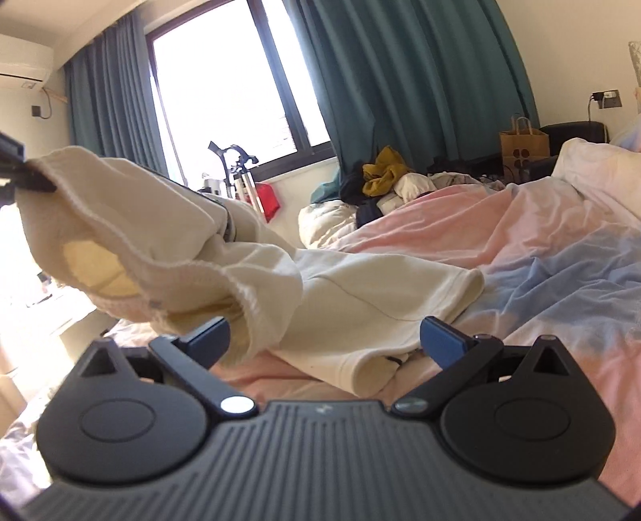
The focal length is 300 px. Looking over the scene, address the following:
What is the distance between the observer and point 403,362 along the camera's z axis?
0.906 feet

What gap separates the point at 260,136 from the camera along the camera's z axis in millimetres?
1809

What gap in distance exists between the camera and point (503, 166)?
1426 mm

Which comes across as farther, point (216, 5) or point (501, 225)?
point (216, 5)

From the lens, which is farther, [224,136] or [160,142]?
[224,136]

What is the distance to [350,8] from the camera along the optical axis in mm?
1358

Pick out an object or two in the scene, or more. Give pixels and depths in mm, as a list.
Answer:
- bed (541, 249): 354 mm

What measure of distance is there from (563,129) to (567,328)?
1.666 meters

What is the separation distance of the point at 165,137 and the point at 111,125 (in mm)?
472

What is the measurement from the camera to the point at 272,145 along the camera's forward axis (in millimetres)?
1827

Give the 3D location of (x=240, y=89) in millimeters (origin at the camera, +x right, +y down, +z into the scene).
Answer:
(-561, -1058, 1718)

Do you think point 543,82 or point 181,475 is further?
point 543,82

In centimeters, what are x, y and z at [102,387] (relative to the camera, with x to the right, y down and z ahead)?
(-5.3, 3.3, 5.0)

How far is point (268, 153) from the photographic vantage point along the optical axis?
183.9 cm

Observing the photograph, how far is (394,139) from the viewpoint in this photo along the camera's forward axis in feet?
5.179

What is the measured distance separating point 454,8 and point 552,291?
2007 mm

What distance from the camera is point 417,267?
410 mm

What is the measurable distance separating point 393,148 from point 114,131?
72.87 inches
